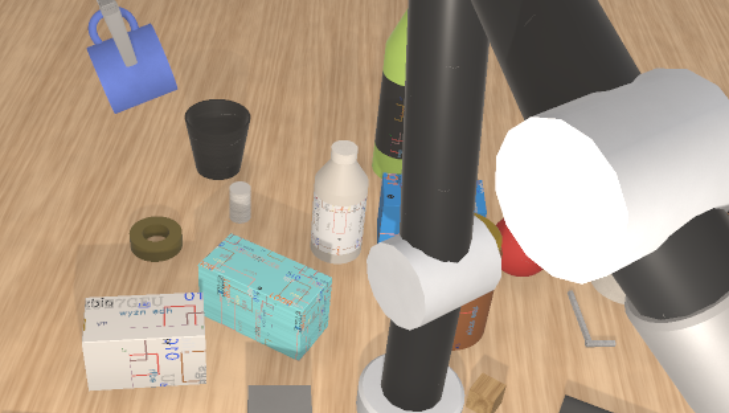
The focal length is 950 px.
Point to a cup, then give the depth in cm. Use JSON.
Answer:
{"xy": [217, 148], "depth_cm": 120.4}

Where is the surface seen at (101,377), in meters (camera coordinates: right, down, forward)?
(-0.265, 0.173, 0.943)

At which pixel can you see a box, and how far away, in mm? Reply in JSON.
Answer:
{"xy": [265, 295], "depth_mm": 978}

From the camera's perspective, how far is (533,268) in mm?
1114

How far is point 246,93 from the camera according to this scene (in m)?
1.418

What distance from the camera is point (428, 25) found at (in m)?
0.701

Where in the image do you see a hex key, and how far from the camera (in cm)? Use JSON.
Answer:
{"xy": [584, 326], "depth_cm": 108.2}

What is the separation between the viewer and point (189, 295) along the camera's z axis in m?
0.971

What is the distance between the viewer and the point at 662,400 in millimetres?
1015

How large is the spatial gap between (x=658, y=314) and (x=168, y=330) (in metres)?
0.573

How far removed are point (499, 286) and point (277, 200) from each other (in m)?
0.306

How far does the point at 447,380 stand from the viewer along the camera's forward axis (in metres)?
0.962

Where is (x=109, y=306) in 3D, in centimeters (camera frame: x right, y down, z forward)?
(-25.8, 10.1, 94.9)

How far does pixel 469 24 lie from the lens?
0.698m

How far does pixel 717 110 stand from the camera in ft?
1.483
